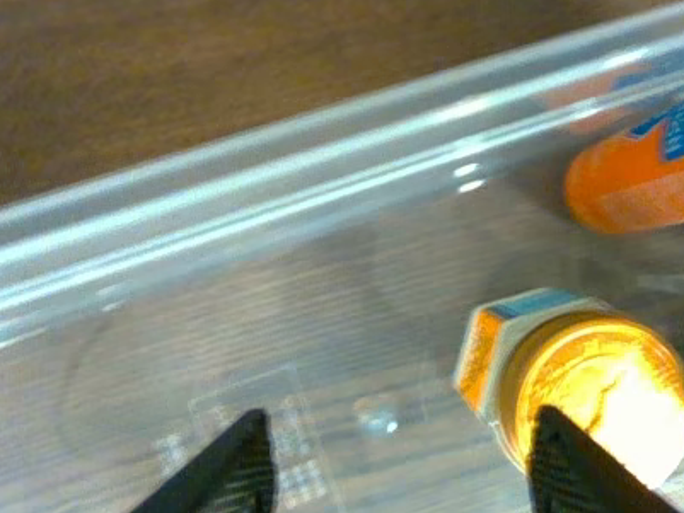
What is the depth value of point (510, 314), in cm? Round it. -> 14 cm
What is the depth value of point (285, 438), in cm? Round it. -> 17 cm
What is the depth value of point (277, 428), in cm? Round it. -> 17 cm
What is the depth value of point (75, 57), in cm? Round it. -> 16 cm
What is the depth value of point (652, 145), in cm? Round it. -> 12 cm
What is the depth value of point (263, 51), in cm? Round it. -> 16 cm
